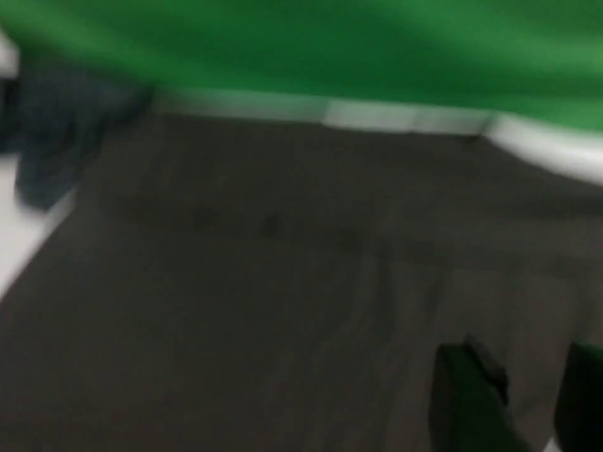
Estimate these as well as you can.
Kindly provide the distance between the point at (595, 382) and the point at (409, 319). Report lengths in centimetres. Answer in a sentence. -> In the real scene, the point at (595, 382) and the point at (409, 319) are separated by 30.7 centimetres, point to point.
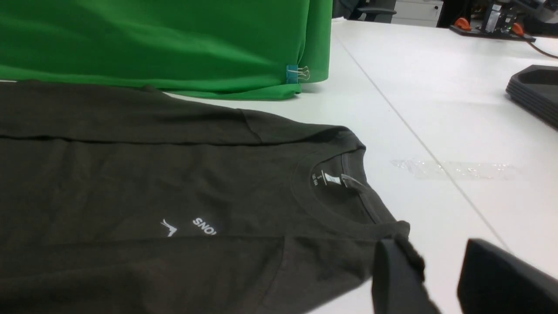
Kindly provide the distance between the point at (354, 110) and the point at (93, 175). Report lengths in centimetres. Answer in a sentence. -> In the real scene, the point at (354, 110) and the point at (93, 175) are separated by 38.1 centimetres, point to point.
